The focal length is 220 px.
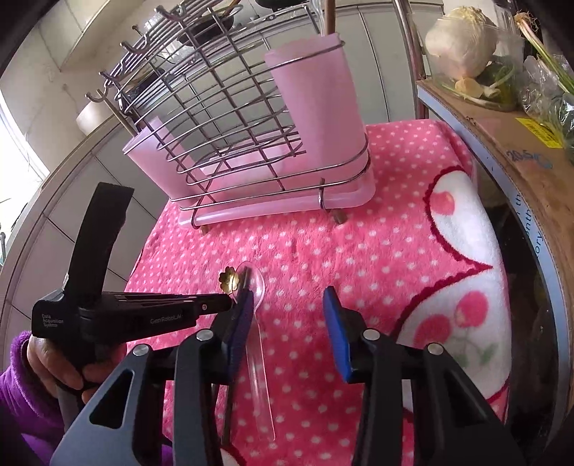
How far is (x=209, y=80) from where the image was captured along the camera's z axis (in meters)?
0.75

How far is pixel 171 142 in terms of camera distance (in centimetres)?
19.4

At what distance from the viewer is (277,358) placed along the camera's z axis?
0.546ft

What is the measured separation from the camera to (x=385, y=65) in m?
0.63

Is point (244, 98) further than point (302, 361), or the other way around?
point (244, 98)

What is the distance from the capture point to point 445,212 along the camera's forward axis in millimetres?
177

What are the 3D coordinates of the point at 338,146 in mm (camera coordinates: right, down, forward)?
(41, -74, 167)

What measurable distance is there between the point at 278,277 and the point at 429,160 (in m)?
0.22

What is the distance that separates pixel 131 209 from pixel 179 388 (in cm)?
108.2

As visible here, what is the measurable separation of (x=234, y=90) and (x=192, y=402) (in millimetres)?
1045

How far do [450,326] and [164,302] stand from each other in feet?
0.69

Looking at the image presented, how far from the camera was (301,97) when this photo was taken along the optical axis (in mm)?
136

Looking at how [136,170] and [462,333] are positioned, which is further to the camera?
[136,170]

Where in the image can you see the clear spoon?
(257, 323)

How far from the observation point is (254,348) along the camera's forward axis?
17.9cm

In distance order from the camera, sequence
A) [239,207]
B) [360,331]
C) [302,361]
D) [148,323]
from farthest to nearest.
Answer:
[239,207], [302,361], [148,323], [360,331]

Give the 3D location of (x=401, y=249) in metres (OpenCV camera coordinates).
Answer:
(0.101, 0.012, 0.178)

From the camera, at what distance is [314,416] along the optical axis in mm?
125
